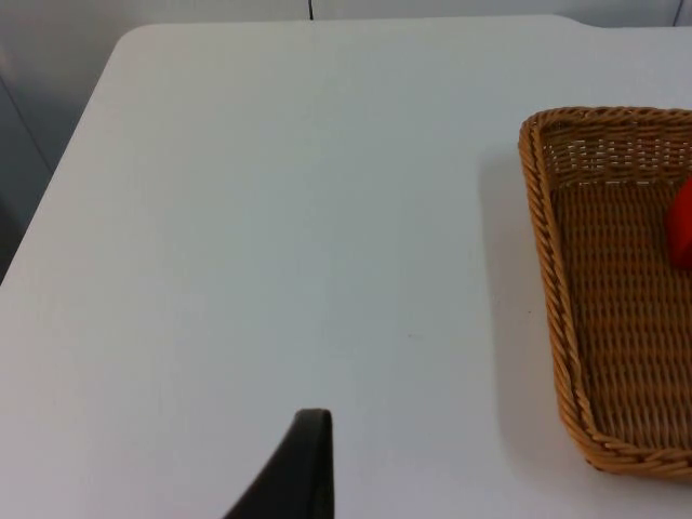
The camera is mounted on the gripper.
At what distance from the camera does the basket near (537, 207) appear?
45.8 centimetres.
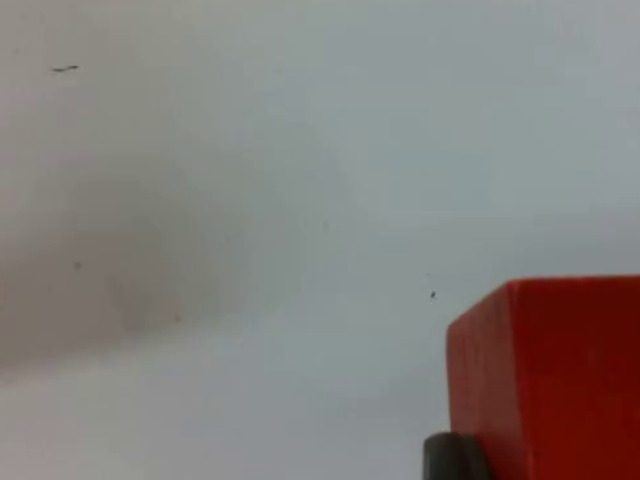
At what distance from the camera does the red block near (619, 421) appear?
8.8 centimetres.
